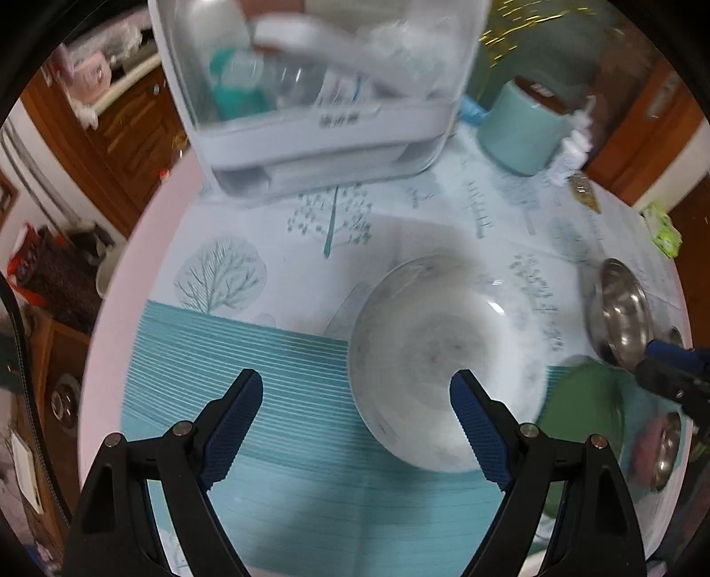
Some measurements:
> Measured from the camera, is the spot at column 166, row 262 farther than the spot at column 185, row 123?
Yes.
> distance camera the spot at column 457, row 232
Give it in centimeters.
Approximately 27.1 cm.
> Along the viewing direction, how far away is the spot at column 499, row 111 in centimeters?
Around 26.6 cm.
